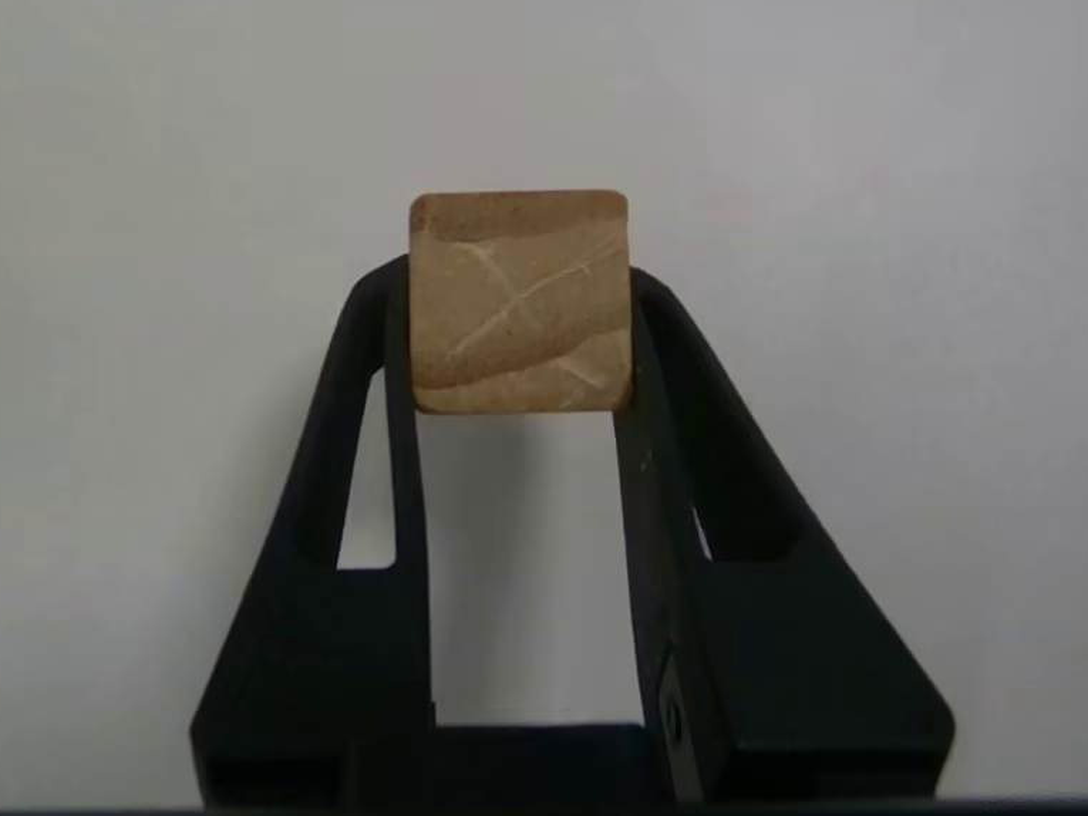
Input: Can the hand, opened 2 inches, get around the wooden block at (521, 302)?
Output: yes
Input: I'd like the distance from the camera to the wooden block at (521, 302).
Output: From the lens, the wooden block at (521, 302) is about 4.2 inches away.
